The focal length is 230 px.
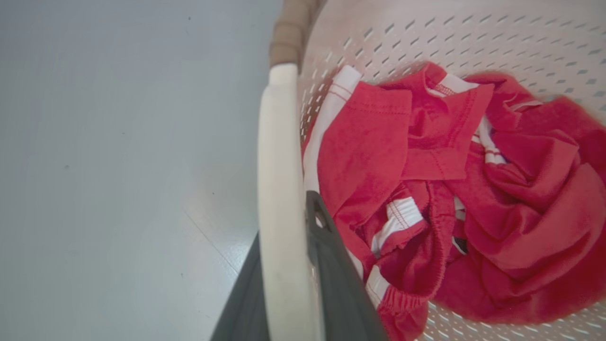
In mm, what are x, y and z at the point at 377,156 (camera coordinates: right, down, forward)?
(44, -15, 138)

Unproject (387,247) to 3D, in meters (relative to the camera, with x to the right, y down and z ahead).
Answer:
(0.056, 0.044, 0.152)

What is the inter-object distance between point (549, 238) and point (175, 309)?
0.259 meters

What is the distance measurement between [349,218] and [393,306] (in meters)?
0.058

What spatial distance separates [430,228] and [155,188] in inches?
7.62

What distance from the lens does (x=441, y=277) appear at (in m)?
0.140

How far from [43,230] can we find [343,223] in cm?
20.7

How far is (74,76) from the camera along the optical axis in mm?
158

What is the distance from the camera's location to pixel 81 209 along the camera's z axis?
15.8cm

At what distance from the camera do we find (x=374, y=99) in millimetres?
136

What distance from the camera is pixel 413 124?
151 mm

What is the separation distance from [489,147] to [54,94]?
319mm

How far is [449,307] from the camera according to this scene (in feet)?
0.539

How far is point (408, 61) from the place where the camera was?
0.143m

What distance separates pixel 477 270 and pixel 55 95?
12.98 inches

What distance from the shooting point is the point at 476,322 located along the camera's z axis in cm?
15.7

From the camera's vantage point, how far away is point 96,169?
16.0 centimetres

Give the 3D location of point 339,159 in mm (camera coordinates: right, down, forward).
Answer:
(22, -12, 136)
